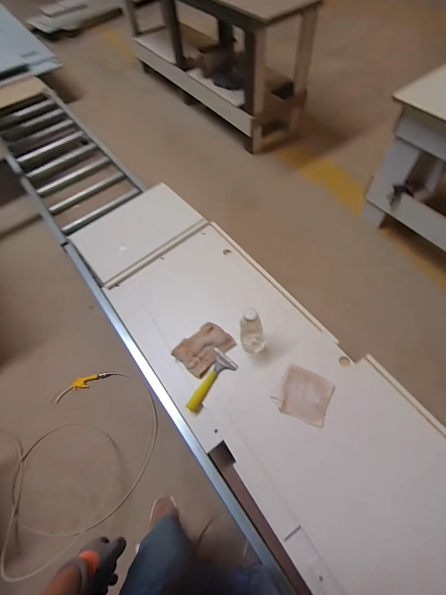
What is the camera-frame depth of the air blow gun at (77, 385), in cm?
145.7
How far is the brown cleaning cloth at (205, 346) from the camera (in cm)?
101.1
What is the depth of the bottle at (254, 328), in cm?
92.3
